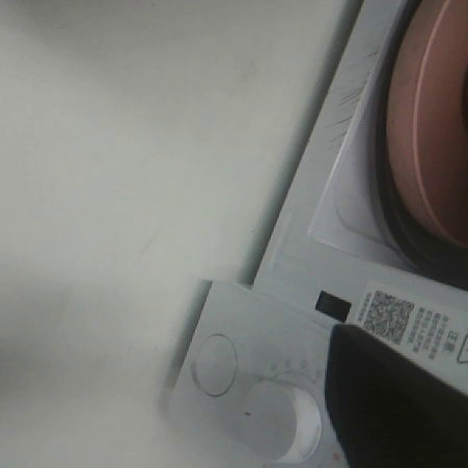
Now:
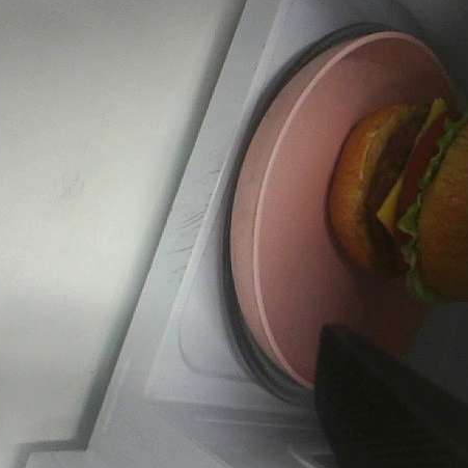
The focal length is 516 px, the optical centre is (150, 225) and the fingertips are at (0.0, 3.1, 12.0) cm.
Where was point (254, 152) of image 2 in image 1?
[416, 27]
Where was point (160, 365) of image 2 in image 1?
[320, 215]
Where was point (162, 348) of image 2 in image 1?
[322, 201]
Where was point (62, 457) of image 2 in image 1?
[236, 284]
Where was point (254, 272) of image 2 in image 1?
[413, 126]
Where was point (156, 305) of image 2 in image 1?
[316, 168]
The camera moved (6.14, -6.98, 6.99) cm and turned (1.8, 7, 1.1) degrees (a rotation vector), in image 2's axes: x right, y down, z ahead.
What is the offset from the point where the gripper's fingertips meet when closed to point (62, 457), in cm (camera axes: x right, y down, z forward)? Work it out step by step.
In image 1: (236, 284)
Lens distortion: small
Without the rotation = (236, 284) rotated by (-1.8, -7, -1.1) degrees = (174, 299)
Parallax in y = 299 - 457 = -158 px
Pixels from centre = 299 - 225 = 74 px
Depth = (focal length * move down - pixels from centre * move ahead) / parallax = (516 * (-6.98) - 74 * 6.99) / (-158) = (-3601.68 - 517.26) / (-158) = -4118.94 / (-158) = 26.1 cm
Right of the camera = (x - centre x) * depth / focal length = (62 - 150) * 26.1 / 516 = -4.5 cm
Down from the camera = (y - centre y) * depth / focal length = (457 - 225) * 26.1 / 516 = 11.7 cm
Offset = (right, down, depth) - fingertips = (-4.5, 11.7, 26.1) - (0.0, 3.1, 12.0) = (-4.5, 8.6, 14.1) cm
Between the fingers? no
